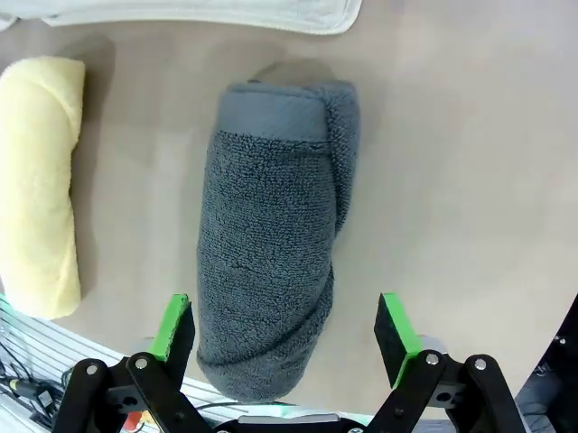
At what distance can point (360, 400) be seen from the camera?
10.93 inches

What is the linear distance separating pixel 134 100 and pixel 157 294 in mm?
160

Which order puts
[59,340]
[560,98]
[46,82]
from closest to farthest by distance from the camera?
[46,82] < [560,98] < [59,340]

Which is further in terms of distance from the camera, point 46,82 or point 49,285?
point 49,285

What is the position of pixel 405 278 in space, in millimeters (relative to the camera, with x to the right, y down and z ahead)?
(89, 43, 239)

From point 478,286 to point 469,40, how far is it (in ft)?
0.634

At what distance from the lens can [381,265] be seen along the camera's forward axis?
0.778 feet

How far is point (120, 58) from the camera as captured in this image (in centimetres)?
20.7

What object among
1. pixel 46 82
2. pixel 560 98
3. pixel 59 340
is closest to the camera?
pixel 46 82

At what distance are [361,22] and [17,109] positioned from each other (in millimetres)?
246

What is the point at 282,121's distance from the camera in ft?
0.487

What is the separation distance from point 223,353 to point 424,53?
0.240 m

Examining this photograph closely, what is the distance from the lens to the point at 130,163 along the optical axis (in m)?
0.230

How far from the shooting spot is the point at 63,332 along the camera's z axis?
0.478 metres

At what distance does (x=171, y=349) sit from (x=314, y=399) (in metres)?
0.226

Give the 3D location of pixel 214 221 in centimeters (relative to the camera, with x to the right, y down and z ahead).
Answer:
(-4.1, -0.1, 17.3)

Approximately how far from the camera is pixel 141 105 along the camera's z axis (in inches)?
8.52

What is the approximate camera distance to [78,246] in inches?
10.05

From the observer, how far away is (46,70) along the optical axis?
6.37 inches

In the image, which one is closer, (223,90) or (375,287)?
(223,90)

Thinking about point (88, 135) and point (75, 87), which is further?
point (88, 135)

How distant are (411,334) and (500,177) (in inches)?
6.74

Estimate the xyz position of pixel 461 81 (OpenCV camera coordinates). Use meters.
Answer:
(0.121, -0.100, 0.194)
